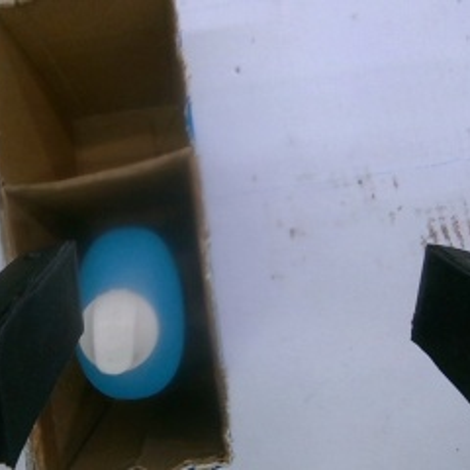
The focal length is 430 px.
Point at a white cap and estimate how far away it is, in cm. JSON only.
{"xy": [118, 339], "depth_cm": 19.2}
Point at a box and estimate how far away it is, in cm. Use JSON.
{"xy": [94, 151], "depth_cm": 37.5}
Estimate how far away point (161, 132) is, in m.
0.377
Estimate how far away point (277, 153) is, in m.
0.380
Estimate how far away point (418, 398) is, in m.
0.362
